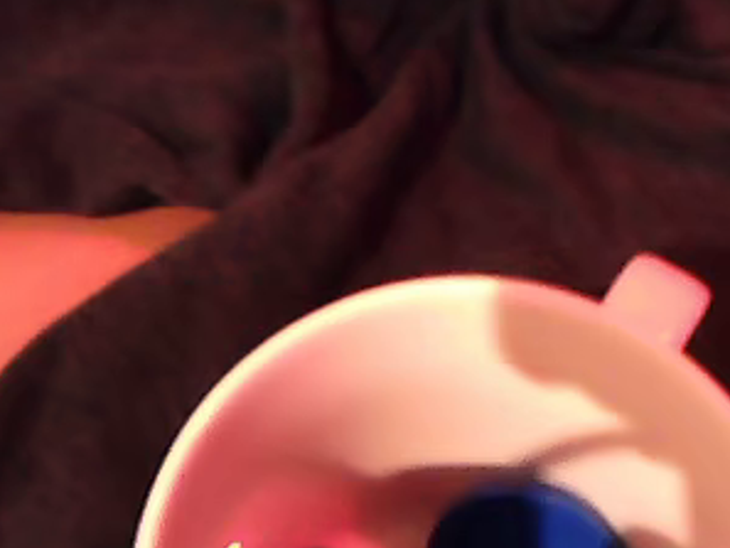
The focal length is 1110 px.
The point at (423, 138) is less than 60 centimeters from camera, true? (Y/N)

Y

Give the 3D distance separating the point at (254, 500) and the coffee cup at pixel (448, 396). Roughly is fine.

approximately 3 centimeters

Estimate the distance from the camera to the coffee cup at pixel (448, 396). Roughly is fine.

approximately 17 centimeters

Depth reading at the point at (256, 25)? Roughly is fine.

approximately 26 centimeters

